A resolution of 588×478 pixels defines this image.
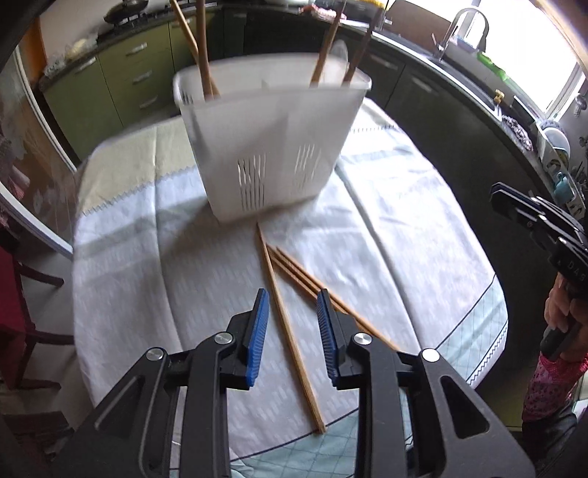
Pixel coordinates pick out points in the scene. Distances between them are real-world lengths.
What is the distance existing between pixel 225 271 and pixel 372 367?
189 mm

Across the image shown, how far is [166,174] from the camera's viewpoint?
26.7cm

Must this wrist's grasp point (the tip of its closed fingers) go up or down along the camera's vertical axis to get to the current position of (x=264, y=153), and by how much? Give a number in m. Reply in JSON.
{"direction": "up", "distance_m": 0.104}

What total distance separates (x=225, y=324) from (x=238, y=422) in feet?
0.339

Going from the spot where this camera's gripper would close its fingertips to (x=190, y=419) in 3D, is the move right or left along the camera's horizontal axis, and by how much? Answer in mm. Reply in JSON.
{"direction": "left", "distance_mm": 26}

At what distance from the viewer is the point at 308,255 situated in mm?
244

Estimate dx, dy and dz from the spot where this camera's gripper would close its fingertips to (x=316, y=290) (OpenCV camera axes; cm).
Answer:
(2.5, 1.5, 9.4)

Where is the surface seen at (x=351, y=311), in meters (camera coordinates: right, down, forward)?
(0.061, 0.073, 0.220)

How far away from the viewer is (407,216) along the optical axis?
0.286m

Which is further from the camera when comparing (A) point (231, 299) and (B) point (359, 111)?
(B) point (359, 111)

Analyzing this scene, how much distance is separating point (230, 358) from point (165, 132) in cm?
37.3

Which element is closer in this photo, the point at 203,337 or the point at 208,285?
the point at 203,337

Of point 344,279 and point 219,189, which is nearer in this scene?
point 219,189

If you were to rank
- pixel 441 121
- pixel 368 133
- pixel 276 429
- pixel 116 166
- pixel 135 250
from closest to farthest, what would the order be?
pixel 276 429
pixel 135 250
pixel 116 166
pixel 368 133
pixel 441 121

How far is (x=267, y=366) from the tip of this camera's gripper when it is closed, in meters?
0.107

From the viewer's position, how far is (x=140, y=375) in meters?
0.052

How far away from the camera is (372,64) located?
0.651 metres

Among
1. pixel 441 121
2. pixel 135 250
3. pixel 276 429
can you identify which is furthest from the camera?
pixel 441 121

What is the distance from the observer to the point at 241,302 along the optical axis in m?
0.215

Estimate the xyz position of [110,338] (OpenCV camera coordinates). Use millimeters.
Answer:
(-201, 107, 172)

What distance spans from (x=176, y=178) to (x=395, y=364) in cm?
30.4

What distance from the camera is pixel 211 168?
15.9cm

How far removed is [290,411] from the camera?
17.4 centimetres

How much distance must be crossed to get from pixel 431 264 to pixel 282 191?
21.5cm

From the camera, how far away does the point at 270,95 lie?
0.119 m

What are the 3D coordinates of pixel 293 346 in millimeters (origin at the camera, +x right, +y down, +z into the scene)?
(2, 101, 199)

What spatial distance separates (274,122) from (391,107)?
0.860 m
